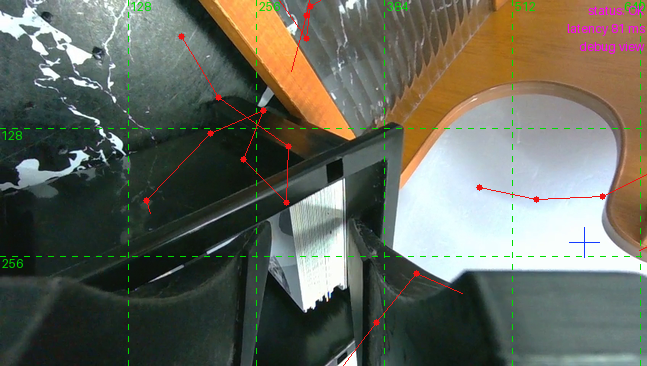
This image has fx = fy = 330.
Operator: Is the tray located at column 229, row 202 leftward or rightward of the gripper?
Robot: left
